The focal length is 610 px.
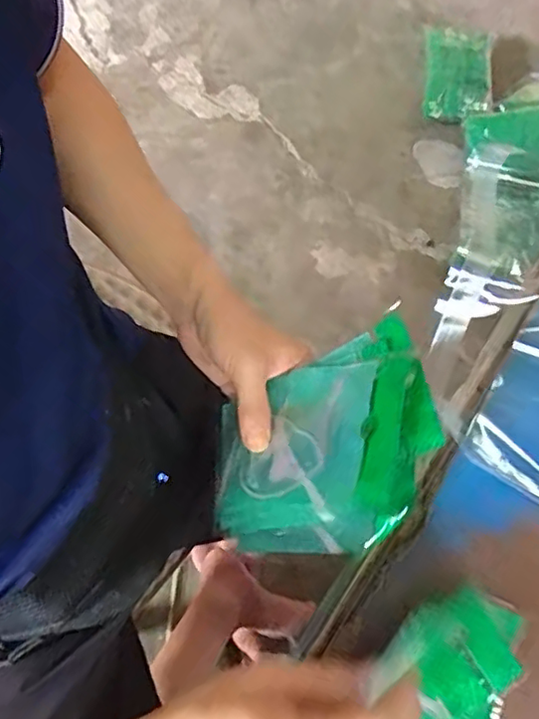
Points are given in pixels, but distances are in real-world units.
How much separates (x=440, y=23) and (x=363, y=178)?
1.358ft

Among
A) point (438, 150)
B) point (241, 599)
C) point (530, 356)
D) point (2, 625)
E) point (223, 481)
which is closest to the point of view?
point (530, 356)

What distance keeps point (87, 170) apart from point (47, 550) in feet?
0.95

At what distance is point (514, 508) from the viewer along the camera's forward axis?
1.223 feet

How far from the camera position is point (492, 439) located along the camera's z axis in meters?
0.38

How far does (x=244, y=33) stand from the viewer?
4.970ft

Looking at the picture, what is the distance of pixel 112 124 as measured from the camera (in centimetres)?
46.1

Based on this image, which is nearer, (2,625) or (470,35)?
(2,625)

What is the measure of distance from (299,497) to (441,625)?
0.367 feet

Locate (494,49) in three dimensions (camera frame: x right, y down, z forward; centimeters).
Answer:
(51.6, -70.9, 141.7)

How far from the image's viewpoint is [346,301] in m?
1.23

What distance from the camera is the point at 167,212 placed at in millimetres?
457

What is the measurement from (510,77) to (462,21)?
0.557 feet

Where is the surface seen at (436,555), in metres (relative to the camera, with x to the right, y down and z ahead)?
(0.107, 0.126, 0.382)

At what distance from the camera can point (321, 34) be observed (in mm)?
1478

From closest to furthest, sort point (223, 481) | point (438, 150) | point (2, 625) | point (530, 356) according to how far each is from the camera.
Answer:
point (530, 356) < point (223, 481) < point (2, 625) < point (438, 150)

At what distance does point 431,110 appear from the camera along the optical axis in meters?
1.34

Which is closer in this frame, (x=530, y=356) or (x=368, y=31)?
(x=530, y=356)

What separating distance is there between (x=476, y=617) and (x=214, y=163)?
3.884 ft

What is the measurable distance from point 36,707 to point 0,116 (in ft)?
1.58

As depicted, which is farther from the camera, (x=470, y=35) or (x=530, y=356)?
(x=470, y=35)

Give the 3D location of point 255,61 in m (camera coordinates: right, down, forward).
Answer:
(-0.034, -0.722, 1.509)

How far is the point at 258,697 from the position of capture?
29.2cm
